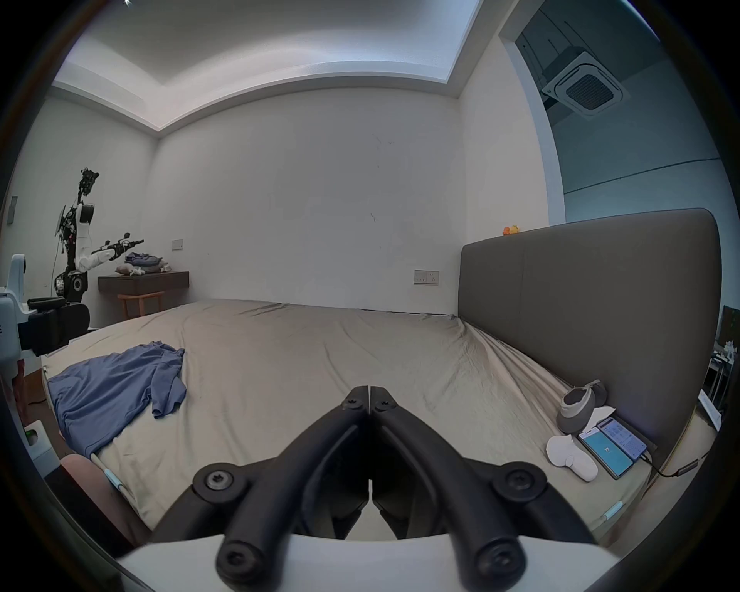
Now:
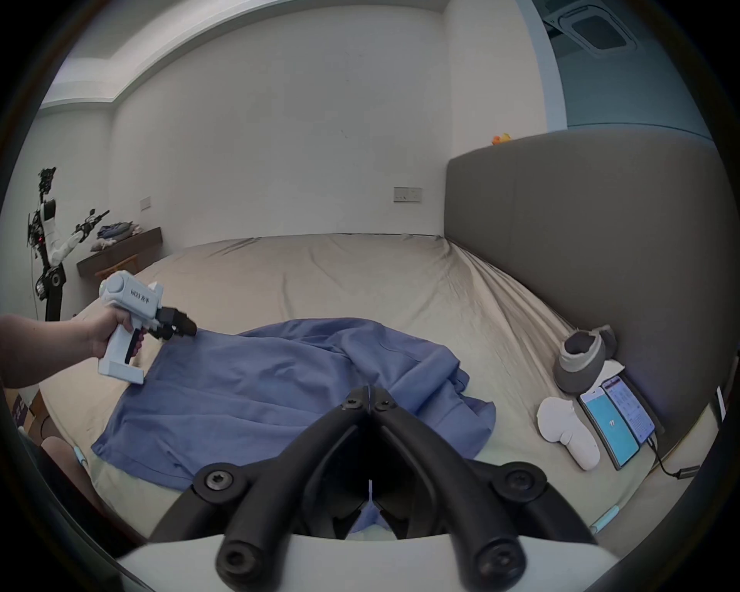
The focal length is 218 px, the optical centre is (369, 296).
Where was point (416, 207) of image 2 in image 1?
[433, 289]
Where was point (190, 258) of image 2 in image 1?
[220, 311]
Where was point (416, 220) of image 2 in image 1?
[433, 301]
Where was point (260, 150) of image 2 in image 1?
[296, 222]
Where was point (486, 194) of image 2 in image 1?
[498, 280]
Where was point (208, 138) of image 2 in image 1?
[248, 199]
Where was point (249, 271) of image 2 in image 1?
[288, 337]
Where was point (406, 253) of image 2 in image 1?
[427, 333]
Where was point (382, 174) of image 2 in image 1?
[405, 258]
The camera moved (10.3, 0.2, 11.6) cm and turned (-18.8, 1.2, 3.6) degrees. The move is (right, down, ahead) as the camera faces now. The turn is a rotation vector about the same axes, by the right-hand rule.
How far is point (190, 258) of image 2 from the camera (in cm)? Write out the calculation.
In image 1: (220, 311)
Lens distortion: too large to triangulate
Depth ≈ 101.2 cm
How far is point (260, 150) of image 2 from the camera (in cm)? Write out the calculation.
In image 1: (296, 222)
Lens distortion: too large to triangulate
Depth ≈ 107.7 cm
